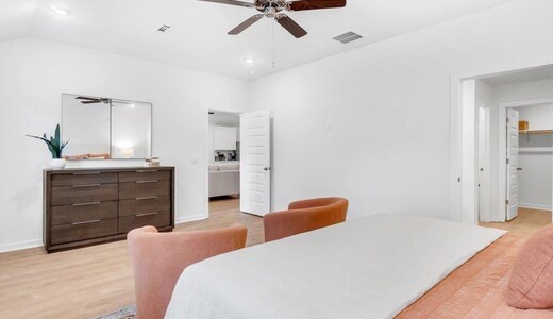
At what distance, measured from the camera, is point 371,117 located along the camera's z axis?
4.09m

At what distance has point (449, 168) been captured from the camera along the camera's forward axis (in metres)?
3.37

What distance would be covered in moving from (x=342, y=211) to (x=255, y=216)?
112 inches

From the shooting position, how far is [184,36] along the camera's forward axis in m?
3.78

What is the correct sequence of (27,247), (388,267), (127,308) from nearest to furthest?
(388,267)
(127,308)
(27,247)

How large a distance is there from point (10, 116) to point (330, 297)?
14.4ft

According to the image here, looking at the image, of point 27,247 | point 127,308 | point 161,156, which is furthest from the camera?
point 161,156

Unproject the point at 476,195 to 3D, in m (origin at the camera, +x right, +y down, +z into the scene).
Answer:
(2.94, 0.52, 4.48)

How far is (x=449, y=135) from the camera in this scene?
3.37 meters

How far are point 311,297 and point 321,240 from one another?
753 millimetres

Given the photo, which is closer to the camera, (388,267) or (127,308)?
(388,267)

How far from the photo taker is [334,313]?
102 centimetres

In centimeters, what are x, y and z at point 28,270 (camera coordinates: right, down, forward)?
(-251, 112, 305)

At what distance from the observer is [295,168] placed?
5.18 meters

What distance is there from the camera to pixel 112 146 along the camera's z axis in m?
4.41

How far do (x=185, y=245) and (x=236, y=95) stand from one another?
446 cm

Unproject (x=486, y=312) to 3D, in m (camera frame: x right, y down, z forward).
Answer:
(0.73, 0.53, 1.07)

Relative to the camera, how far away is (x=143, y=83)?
4698 mm

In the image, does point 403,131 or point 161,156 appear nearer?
point 403,131

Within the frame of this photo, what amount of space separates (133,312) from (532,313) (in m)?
2.35

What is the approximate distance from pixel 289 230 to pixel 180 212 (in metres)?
2.94

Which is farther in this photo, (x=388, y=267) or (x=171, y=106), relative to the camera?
(x=171, y=106)

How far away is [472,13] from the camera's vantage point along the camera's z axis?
3.16 metres
